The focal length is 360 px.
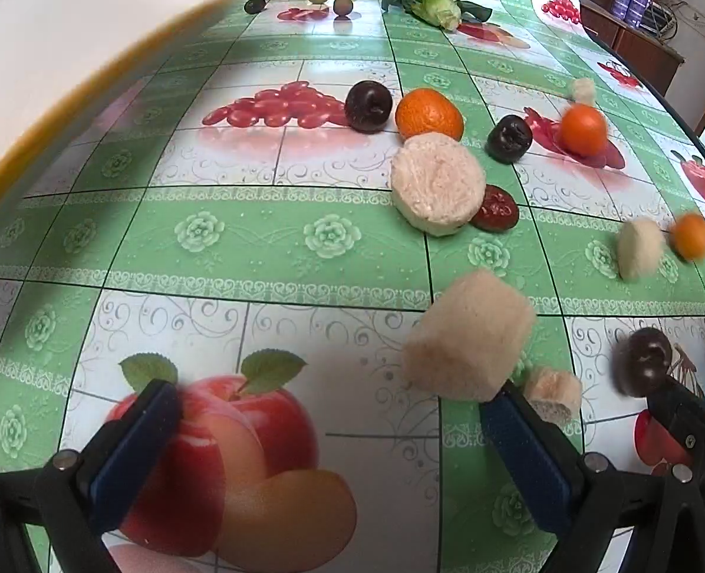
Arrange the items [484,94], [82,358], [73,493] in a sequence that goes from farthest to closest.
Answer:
[484,94] → [82,358] → [73,493]

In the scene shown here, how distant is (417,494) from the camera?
0.316 ft

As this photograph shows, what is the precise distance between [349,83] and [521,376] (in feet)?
0.647

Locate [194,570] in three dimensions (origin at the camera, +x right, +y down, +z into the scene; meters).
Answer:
(-0.046, 0.088, 0.078)

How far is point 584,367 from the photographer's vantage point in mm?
119

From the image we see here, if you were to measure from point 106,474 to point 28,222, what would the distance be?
171mm

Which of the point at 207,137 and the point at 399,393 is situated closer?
the point at 399,393

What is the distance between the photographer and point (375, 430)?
0.106 metres

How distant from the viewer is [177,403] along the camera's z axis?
0.332 ft

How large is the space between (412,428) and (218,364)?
0.219 feet

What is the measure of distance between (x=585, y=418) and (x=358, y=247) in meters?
0.111

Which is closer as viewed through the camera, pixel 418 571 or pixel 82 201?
pixel 418 571

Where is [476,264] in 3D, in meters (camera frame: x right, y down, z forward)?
(0.051, -0.009, 0.141)

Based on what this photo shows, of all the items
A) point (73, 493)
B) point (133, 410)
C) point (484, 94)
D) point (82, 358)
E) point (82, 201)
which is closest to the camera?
point (73, 493)

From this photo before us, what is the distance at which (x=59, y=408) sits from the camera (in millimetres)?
97

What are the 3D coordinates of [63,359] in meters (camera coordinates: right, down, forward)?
(-0.113, 0.030, 0.107)

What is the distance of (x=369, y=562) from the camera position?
3.34 inches

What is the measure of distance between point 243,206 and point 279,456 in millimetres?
104

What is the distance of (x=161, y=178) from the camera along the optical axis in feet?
0.520

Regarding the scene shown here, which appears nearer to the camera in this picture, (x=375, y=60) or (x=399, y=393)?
(x=399, y=393)

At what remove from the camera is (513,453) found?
0.086 metres

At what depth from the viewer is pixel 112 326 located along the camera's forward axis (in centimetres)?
11.7

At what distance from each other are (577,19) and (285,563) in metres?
0.710
